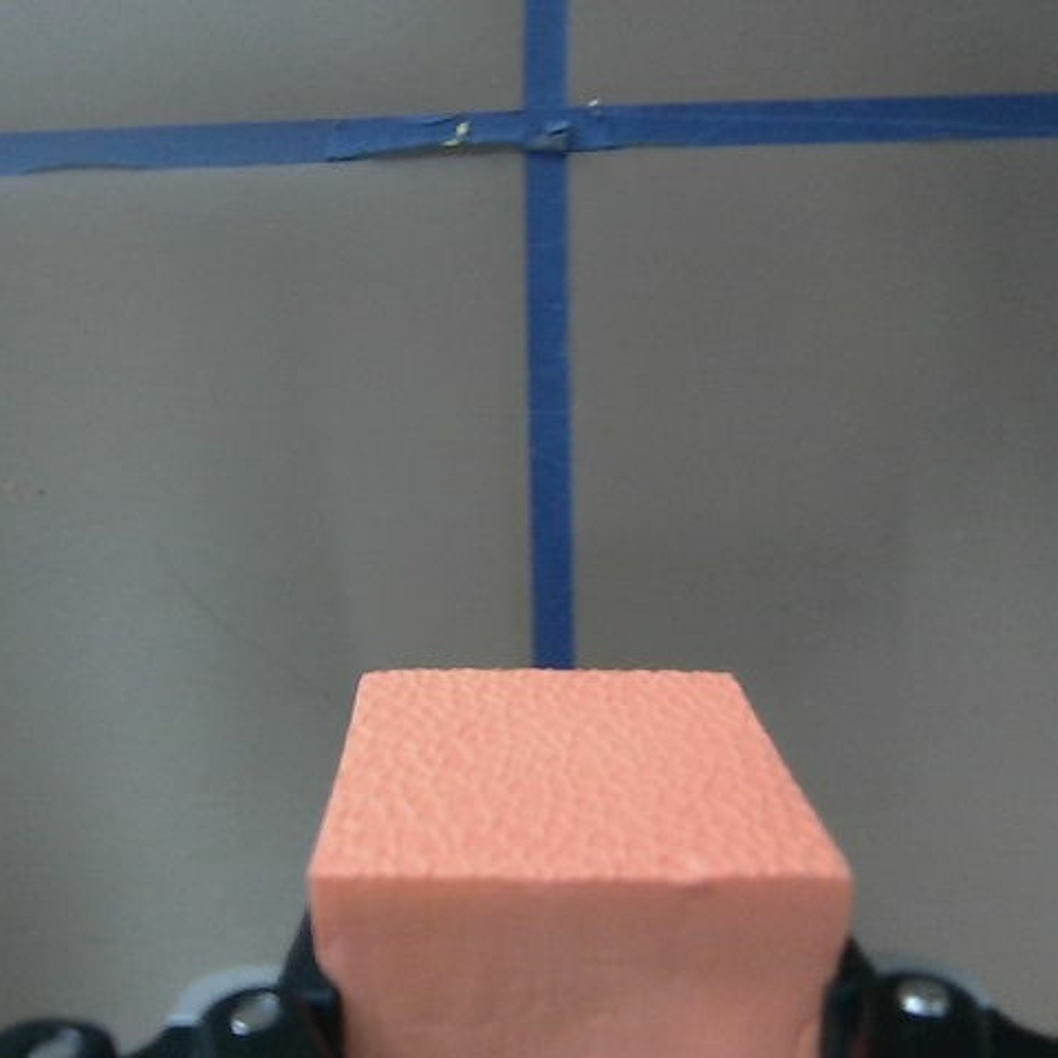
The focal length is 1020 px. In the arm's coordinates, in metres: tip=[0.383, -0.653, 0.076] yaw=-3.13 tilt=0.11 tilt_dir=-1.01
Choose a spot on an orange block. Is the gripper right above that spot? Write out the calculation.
Orange block: at (574, 865)
Where the gripper would land: (552, 774)
Gap right in the picture ≈ 0.002 m
Gap up in the picture ≈ 0.024 m, ignoring height (the point only appears below the landing spot because of the viewpoint)
Picture right, in the arm's axes = (cos(yaw), sin(yaw)) = (cos(-3.13), sin(-3.13)) = (-1.000, -0.012)
Picture up, in the arm's axes = (-sin(yaw), cos(yaw)) = (0.012, -1.000)
Move = gap right * picture right + gap up * picture up = 0.002 * (-1.000, -0.012) + 0.024 * (0.012, -1.000) = (-0.002, -0.024) m
Goal = tip + move = (0.383, -0.653) + (-0.002, -0.024) = (0.381, -0.677) m
Distance to move = sqrt((-0.002)^2 + (-0.024)^2) = 0.024 m
Lined up (within 0.02 m)? 0.024 >= 0.02, so no
